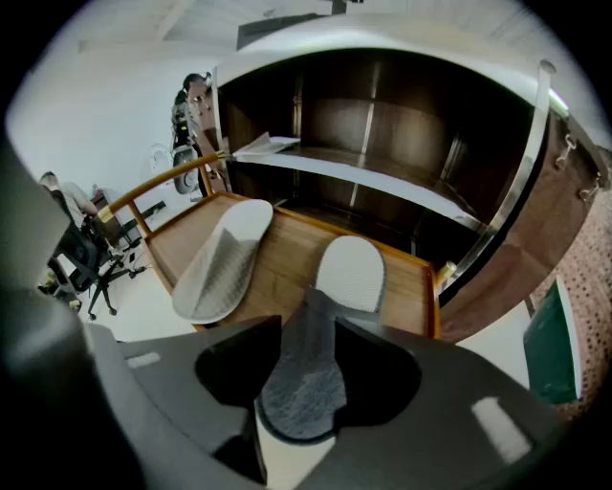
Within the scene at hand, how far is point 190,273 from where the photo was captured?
0.186m

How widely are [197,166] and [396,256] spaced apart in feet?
1.931

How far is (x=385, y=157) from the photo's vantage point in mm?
528

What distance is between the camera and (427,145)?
0.411m

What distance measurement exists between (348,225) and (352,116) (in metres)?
0.510

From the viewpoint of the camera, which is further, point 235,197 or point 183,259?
point 235,197

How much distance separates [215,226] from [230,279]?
0.201m

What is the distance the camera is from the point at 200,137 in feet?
1.272

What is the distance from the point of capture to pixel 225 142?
397mm

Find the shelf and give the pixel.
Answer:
[382, 172]

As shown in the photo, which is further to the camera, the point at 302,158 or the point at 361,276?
the point at 302,158

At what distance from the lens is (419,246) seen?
549 millimetres

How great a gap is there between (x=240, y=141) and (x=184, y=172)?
9.59 inches

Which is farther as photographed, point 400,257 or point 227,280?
point 400,257

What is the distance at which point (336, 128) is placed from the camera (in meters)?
0.560

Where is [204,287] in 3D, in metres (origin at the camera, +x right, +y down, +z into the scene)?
(-0.148, 0.061, 0.178)

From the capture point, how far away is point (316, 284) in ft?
0.571

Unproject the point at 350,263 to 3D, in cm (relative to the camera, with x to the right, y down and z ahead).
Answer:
(6.2, 2.6, 19.8)
